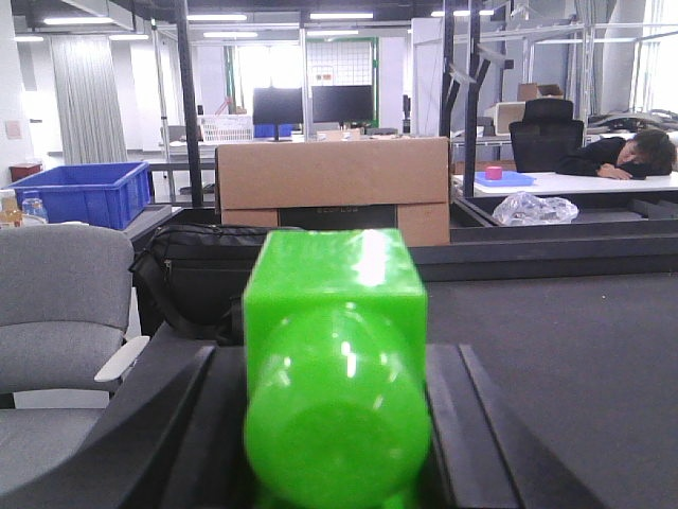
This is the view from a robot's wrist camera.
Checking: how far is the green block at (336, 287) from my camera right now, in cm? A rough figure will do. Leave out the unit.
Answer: 9
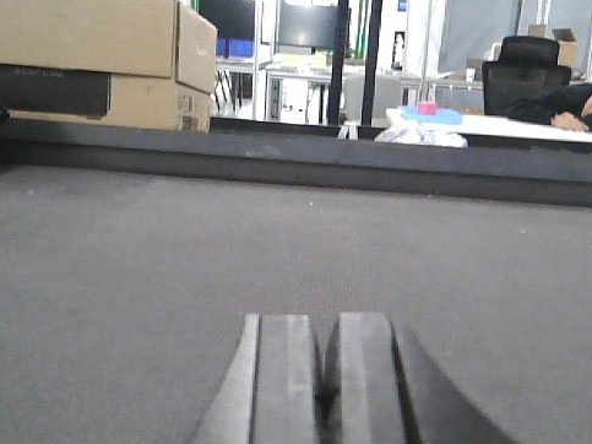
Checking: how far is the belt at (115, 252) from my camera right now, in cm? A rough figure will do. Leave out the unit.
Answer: 67
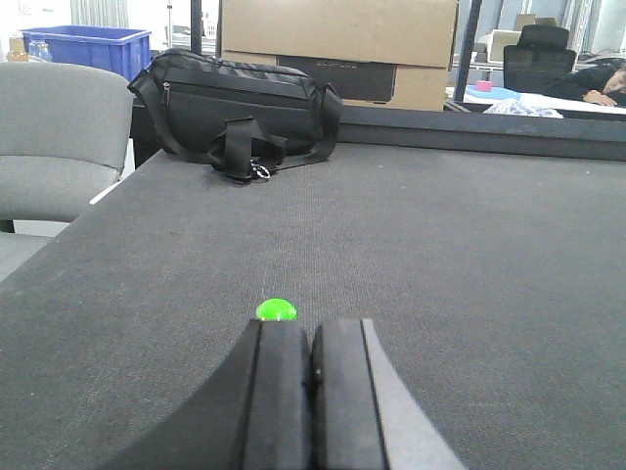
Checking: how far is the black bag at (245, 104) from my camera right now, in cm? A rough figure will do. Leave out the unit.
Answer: 83
